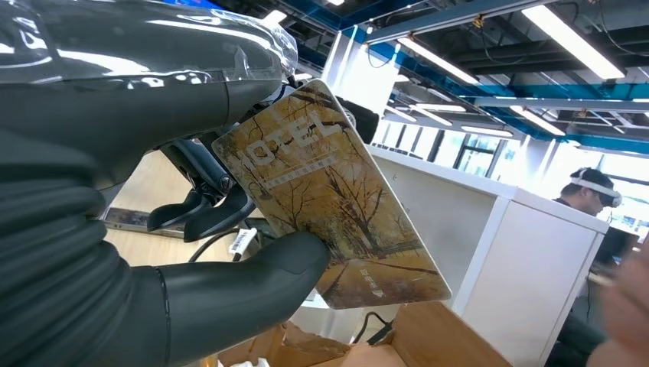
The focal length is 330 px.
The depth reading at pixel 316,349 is 0.24 m.
